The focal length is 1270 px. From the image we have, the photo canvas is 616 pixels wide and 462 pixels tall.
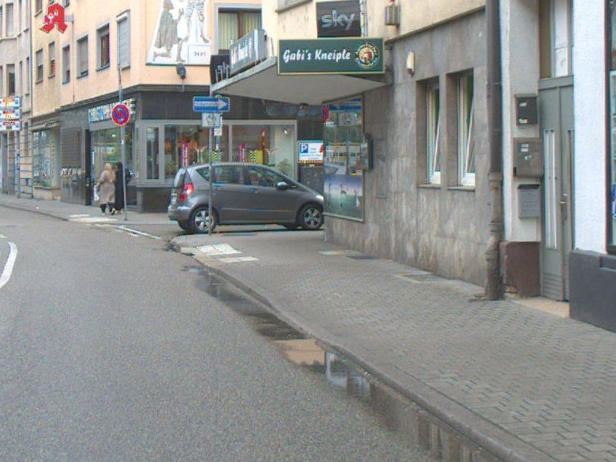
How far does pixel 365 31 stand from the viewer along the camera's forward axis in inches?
798

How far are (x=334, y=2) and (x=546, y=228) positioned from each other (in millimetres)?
8557

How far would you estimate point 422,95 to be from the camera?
17838 millimetres

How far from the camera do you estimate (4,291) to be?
1564 centimetres

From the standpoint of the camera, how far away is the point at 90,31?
47549mm

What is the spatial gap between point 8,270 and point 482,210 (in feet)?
24.6

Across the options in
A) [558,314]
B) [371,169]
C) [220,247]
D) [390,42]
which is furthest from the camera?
[220,247]

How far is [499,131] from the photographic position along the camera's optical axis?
14253 millimetres

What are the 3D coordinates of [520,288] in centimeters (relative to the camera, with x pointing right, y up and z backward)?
(227, -57, -1408)

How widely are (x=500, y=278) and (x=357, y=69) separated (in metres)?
5.55

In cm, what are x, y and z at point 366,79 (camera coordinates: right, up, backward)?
(86, 215, -1902)

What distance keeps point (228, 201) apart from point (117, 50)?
47.9 ft

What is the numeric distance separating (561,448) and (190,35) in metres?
33.8

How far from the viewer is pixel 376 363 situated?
33.3ft

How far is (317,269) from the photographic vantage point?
1826 centimetres

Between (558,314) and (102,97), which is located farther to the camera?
(102,97)

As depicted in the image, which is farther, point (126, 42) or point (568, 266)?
point (126, 42)

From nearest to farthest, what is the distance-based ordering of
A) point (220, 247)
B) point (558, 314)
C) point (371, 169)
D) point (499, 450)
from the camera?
point (499, 450) < point (558, 314) < point (371, 169) < point (220, 247)

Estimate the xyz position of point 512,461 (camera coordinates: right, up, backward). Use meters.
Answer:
(1.08, -1.17, -7.02)

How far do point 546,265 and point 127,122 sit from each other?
24157 mm

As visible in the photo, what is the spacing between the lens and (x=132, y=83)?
4021cm

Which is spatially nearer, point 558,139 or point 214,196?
point 558,139

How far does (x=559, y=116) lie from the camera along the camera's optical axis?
13.6m
